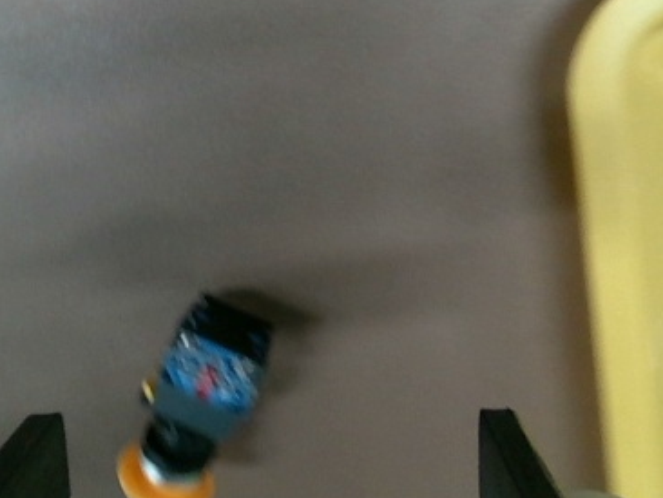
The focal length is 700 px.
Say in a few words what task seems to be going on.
Picking up a small object
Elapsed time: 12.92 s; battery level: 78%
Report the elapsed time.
The elapsed time is 12.92 s.
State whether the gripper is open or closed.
Open, jaws apart
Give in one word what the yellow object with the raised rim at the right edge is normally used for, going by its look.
Holding
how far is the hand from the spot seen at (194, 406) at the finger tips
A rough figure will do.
approx. 4 inches
